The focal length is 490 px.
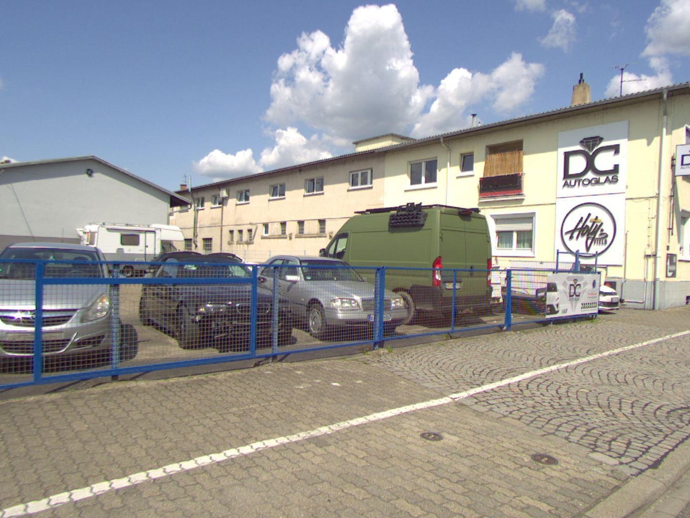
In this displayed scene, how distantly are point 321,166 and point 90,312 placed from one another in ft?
85.1

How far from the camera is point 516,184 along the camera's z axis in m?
21.0

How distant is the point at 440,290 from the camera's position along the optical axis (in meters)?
8.71

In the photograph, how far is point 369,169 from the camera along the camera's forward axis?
2785 centimetres

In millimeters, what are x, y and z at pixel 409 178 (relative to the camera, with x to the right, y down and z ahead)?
(3334, -3995, 25714)

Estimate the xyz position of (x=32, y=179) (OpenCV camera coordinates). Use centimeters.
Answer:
(-1879, -457, 2888)

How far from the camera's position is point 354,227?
1224 cm

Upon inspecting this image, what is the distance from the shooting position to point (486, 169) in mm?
22011

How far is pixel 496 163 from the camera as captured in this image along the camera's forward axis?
2164 cm

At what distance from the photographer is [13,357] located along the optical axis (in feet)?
16.8

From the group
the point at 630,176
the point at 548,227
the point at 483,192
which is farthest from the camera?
the point at 483,192

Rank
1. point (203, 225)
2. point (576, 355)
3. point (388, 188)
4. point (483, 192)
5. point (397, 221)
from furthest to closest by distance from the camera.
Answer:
point (203, 225), point (388, 188), point (483, 192), point (397, 221), point (576, 355)

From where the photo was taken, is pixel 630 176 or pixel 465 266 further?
pixel 630 176

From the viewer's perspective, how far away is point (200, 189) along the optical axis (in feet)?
142

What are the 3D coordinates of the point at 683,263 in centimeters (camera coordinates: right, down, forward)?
(1215, 18, 1809)

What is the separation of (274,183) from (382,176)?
10.4 meters

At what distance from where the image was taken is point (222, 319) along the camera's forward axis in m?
6.95

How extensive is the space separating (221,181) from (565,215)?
27310 millimetres

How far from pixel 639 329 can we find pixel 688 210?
952 centimetres

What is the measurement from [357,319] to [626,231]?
570 inches

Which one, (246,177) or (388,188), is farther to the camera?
(246,177)

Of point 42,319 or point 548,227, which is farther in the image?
point 548,227

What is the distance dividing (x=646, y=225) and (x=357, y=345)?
14.3 m
